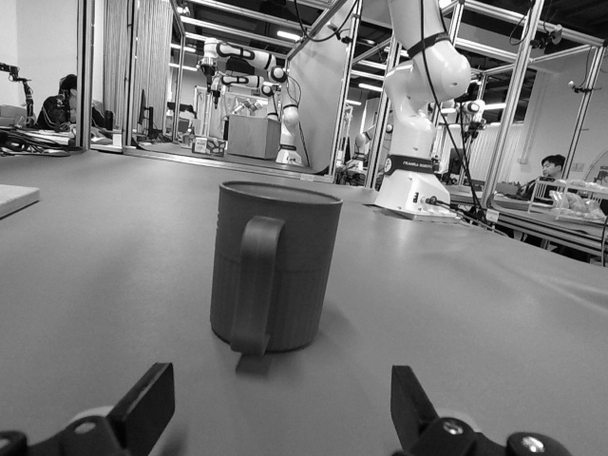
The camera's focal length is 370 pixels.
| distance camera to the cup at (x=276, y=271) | 220mm |
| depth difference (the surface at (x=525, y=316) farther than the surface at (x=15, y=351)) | 166mm |
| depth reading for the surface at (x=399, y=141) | 925mm |
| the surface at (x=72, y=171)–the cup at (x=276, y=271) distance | 818mm |
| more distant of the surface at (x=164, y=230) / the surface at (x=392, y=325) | The surface at (x=164, y=230) |
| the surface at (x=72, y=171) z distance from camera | 833mm |
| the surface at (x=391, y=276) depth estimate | 417mm |
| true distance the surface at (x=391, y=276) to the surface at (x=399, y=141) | 596mm |
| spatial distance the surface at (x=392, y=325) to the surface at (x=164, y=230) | 312mm |
